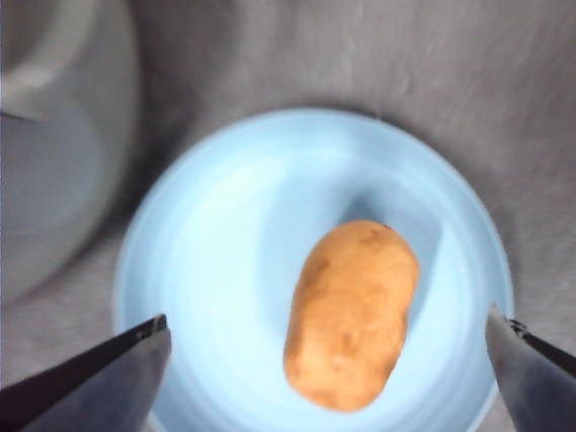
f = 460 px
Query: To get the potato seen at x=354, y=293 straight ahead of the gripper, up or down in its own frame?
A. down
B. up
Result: A. down
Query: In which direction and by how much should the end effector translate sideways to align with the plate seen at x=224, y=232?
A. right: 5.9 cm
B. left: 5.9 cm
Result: B. left: 5.9 cm
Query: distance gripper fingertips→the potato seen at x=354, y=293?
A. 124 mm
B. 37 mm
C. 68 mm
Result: C. 68 mm
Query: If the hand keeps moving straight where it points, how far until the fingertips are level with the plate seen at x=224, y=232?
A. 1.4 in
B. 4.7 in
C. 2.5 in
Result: B. 4.7 in
